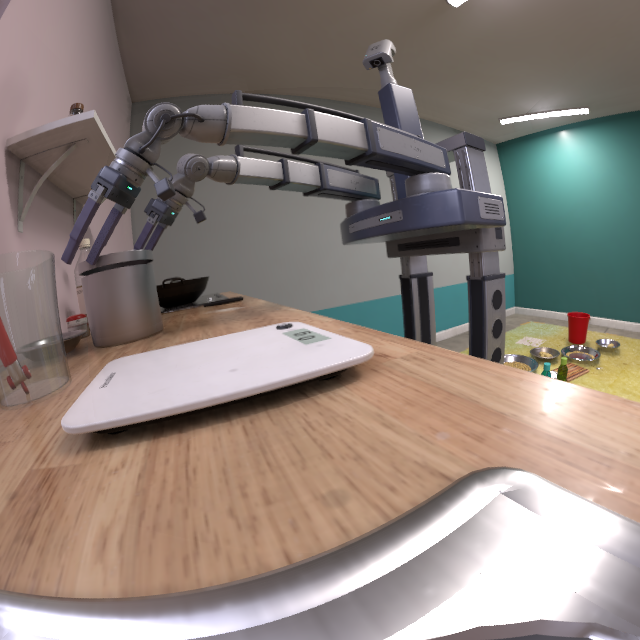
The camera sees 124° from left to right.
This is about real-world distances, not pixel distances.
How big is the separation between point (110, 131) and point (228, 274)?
1.350 m

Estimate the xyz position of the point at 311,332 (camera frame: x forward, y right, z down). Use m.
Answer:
(0.275, -0.008, 0.012)

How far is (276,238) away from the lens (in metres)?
2.287

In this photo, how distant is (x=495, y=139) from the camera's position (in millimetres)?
3177

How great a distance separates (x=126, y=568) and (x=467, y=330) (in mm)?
3789

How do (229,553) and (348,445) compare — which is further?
(348,445)

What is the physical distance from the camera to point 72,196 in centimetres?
72.4

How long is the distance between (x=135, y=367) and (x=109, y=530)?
0.177m

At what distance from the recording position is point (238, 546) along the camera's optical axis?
0.072m

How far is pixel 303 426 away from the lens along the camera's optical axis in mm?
147

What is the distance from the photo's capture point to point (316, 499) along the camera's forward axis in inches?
3.67

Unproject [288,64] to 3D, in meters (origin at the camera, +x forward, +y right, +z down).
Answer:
(1.656, -0.239, -1.941)

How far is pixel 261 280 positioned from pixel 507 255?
3.482 m

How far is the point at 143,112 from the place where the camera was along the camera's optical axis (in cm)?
167.0

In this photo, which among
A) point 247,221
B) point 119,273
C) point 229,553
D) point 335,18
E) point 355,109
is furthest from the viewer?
point 355,109

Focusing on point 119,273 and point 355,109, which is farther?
point 355,109

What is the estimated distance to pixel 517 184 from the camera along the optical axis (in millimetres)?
3268

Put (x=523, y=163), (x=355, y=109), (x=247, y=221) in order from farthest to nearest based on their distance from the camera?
(x=523, y=163) > (x=355, y=109) > (x=247, y=221)

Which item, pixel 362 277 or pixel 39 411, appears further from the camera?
pixel 362 277

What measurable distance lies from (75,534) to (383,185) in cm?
300.1

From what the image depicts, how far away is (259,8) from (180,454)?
2.083m

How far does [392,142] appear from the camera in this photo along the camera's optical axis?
1.845ft

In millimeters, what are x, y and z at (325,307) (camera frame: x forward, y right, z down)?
(2537, 47, -107)
